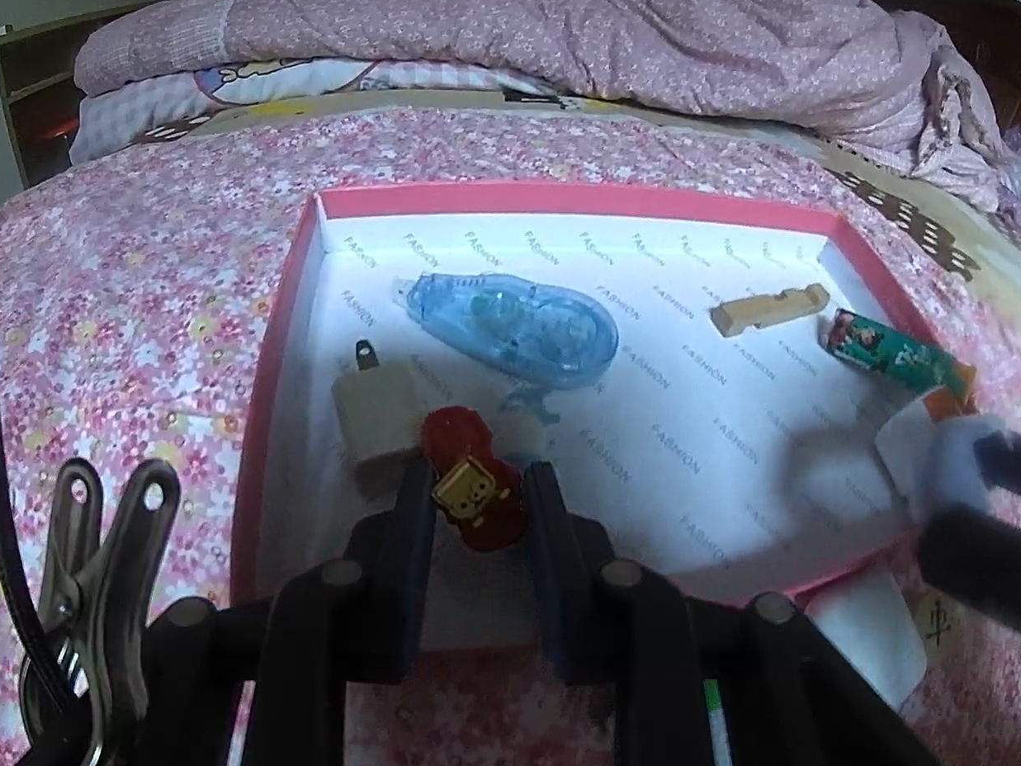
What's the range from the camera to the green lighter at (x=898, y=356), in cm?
about 16.7 centimeters
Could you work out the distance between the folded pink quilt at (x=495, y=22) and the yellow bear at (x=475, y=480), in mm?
about 646 millimeters
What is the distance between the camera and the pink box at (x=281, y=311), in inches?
about 6.2 inches
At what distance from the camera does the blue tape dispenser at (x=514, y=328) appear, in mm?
about 178 millimeters
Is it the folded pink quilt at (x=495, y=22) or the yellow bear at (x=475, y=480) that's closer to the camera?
the yellow bear
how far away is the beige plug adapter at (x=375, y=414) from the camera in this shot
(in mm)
about 136 millimeters
